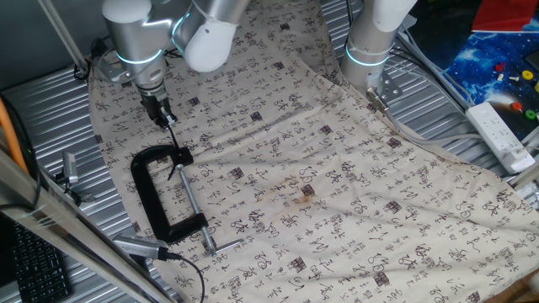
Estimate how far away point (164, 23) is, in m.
0.783
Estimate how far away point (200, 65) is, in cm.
79.2
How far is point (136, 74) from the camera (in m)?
0.879
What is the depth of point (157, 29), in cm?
79.0
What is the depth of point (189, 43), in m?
0.762
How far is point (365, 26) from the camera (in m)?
0.995
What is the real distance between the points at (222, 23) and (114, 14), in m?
0.207
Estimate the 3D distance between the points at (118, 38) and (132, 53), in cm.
4.3
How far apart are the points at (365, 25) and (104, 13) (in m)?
0.619
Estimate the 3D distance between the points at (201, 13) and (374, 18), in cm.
44.7
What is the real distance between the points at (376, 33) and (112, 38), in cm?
63.3
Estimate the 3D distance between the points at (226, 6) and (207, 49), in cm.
9.2
